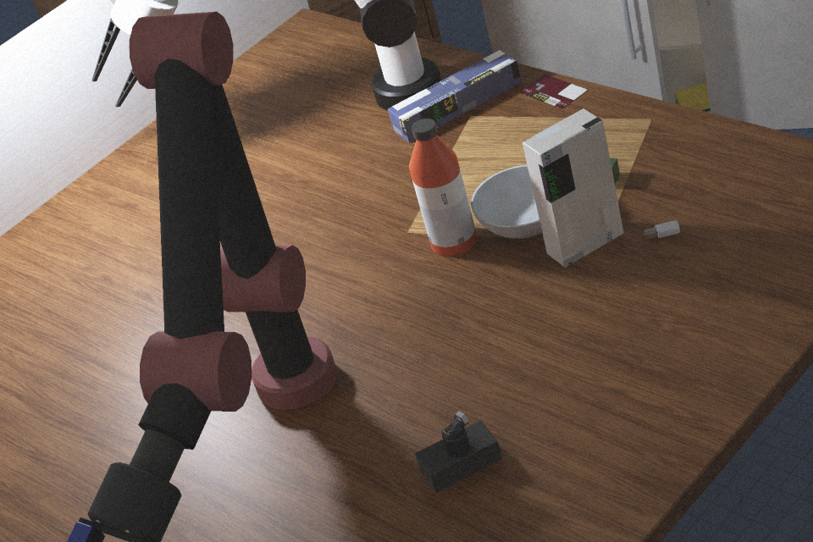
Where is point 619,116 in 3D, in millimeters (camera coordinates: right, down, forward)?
(296, -215, 2307)

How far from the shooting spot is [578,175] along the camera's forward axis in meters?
2.02

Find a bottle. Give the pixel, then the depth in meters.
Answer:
(440, 192), 2.086 meters

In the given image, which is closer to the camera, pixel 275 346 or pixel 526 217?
pixel 275 346

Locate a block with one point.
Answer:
(461, 467)

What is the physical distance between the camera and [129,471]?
1.54 meters

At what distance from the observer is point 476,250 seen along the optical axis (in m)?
2.15

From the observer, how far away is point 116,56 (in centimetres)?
249.4

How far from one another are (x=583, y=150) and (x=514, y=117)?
1.224ft

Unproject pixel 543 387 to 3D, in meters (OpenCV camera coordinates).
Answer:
(0.158, 0.135, 1.919)

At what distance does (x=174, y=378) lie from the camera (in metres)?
1.58

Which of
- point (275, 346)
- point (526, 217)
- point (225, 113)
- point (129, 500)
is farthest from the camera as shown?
point (526, 217)

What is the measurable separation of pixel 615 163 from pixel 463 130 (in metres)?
0.28

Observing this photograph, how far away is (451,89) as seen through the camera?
238.5cm

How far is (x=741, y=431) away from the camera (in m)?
1.80

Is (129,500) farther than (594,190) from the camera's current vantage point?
No

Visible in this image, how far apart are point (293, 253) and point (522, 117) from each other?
573mm

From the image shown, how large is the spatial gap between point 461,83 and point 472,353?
21.39 inches

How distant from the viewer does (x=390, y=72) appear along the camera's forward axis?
242.2 cm
